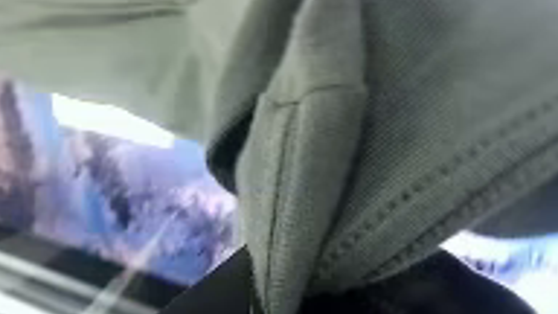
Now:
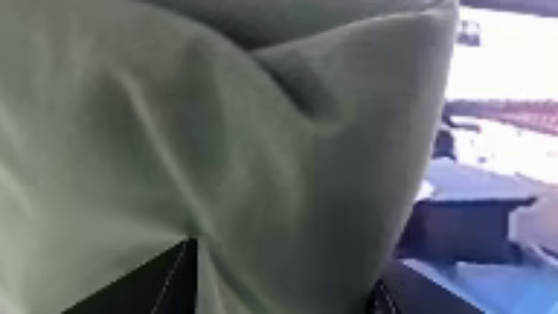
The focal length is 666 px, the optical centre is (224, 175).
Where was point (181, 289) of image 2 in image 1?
on the gripper
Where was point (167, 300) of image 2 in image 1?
on the gripper
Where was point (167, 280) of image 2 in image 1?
on the gripper
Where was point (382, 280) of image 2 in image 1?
on the gripper
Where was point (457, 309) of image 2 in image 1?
on the gripper
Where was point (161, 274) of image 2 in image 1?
on the gripper
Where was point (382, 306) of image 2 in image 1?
on the gripper
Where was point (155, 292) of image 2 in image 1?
on the gripper
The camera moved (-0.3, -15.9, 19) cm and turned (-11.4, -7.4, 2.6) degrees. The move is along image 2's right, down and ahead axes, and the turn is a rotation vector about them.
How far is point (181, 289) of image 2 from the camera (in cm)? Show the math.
Match in image 1: it moves with the camera, so can't triangulate
Estimated depth ≈ 14.8 cm
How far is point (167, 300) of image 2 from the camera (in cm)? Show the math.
Match in image 1: it moves with the camera, so can't triangulate
Estimated depth ≈ 13.4 cm
